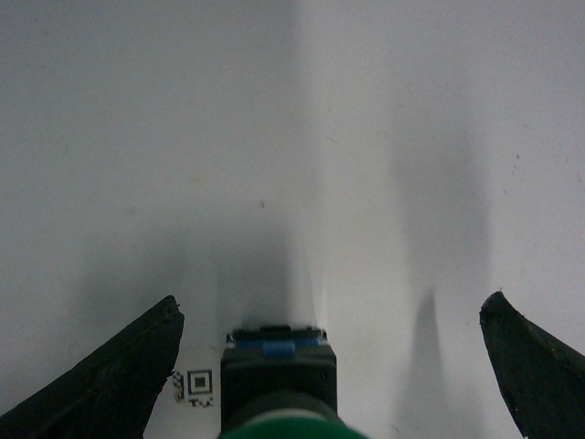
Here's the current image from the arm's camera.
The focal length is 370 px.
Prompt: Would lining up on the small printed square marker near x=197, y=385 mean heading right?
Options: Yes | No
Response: No

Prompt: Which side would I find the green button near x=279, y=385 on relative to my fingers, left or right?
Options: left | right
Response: left

